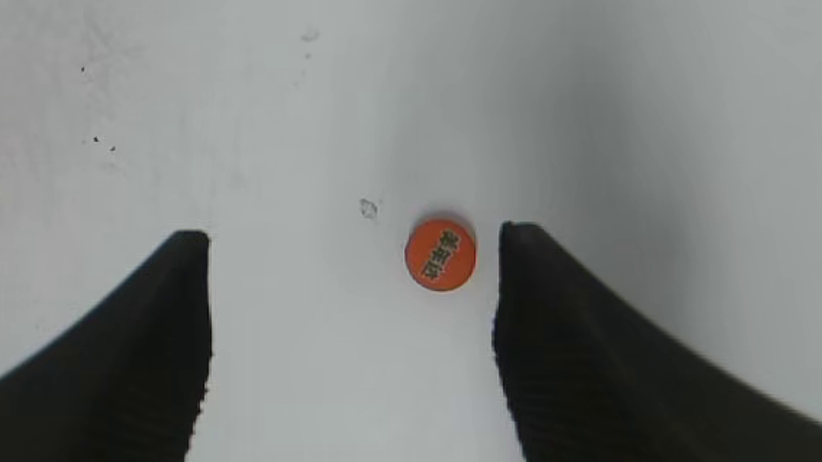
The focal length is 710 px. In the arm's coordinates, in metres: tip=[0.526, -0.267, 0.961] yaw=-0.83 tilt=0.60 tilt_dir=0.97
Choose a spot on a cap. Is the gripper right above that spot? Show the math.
Cap: at (439, 252)
Going straight down, the gripper lands at: (412, 259)
Error right in the image ≈ 0.011 m
Error up in the image ≈ 0.003 m
Image right, in the arm's axes = (cos(yaw), sin(yaw)) = (cos(-0.83), sin(-0.83)) = (0.675, -0.738)
Image up, in the arm's axes = (-sin(yaw), cos(yaw)) = (0.738, 0.675)
Move = error right × image right + error up × image up = 0.011 × (0.675, -0.738) + 0.003 × (0.738, 0.675) = (0.010, -0.006) m
New position = tip + move = (0.526, -0.267) + (0.010, -0.006) = (0.536, -0.273) m
Distance to move = √(0.010² + (-0.006)²) = 0.012 m
Lined up (within 0.02 m)? 0.012 < 0.02, so yes
